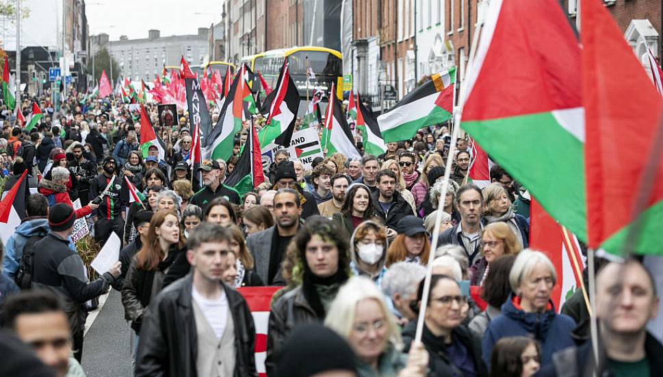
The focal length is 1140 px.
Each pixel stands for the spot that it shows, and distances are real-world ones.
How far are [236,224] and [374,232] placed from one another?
5.56ft

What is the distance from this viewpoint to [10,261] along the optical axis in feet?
26.2

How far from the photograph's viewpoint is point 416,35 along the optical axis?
4212cm

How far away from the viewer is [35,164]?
20234mm

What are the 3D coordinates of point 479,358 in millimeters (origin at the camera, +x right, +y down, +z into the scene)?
(647, 741, 5008)

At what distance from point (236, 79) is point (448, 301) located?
44.2 ft

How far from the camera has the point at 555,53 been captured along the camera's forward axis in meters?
5.36

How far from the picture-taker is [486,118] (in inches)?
206

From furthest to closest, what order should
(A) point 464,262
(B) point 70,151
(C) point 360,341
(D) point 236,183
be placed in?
(B) point 70,151, (D) point 236,183, (A) point 464,262, (C) point 360,341

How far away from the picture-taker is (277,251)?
7.47m

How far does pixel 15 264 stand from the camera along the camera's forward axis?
26.1ft

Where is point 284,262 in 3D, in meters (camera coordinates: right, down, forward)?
(-0.24, 0.38, 5.80)

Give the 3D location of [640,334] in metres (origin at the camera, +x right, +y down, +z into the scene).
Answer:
(1.04, 0.49, 3.86)

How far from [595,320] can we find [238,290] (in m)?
2.73

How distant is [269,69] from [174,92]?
43.7 feet

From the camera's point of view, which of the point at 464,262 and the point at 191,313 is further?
the point at 464,262

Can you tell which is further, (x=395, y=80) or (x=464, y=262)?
(x=395, y=80)

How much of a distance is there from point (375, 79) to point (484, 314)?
50107 millimetres

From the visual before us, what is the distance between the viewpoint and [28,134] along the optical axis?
2534cm

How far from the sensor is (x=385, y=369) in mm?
4215

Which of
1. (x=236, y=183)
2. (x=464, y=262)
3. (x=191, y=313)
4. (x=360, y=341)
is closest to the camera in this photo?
(x=360, y=341)

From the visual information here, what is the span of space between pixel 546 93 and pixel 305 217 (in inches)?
182
